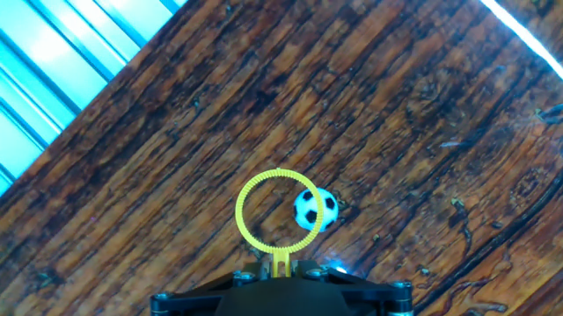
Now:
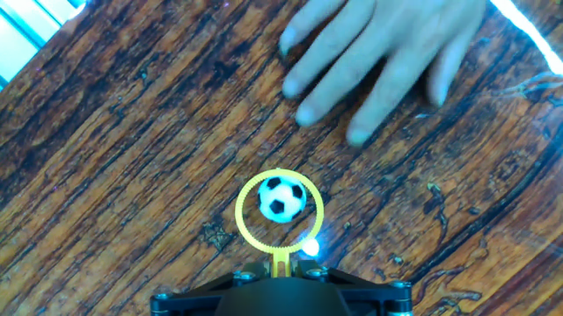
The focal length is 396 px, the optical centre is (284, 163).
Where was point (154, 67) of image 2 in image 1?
[205, 96]
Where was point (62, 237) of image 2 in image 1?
[121, 244]
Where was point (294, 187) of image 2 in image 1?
[327, 199]
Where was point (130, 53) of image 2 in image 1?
[185, 84]
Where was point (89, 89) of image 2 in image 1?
[149, 116]
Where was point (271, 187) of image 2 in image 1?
[306, 199]
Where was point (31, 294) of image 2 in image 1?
[90, 296]
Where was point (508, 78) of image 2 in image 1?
[523, 102]
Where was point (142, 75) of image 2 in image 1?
[195, 104]
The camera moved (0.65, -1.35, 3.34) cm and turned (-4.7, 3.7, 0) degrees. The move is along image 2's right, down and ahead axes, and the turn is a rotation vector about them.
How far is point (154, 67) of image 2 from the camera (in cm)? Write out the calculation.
Match in image 1: (205, 96)
Lens distortion: small
Corrected for the turn = (205, 96) rotated by (4.7, -3.7, 0) degrees = (176, 61)
Shift in x = 176 - 154 = 22 px
Pixels from centre = 176 - 284 = -108 px
Depth = (focal length × move right - pixels from centre × move ahead) / shift = (396 × 0.65 - (-108) × 3.34) / 22 = (257.4 - (-360.72)) / 22 = 618.12 / 22 = 28.1 cm
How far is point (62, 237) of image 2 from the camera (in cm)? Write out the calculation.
Match in image 1: (121, 244)
Lens distortion: small
Corrected for the turn = (121, 244) rotated by (4.7, -3.7, 0) degrees = (93, 212)
Shift in x = 93 - 62 = 31 px
Pixels from centre = 93 - 284 = -191 px
Depth = (focal length × move right - pixels from centre × move ahead) / shift = (396 × 0.65 - (-191) × 3.34) / 31 = (257.4 - (-637.94)) / 31 = 895.34 / 31 = 28.9 cm
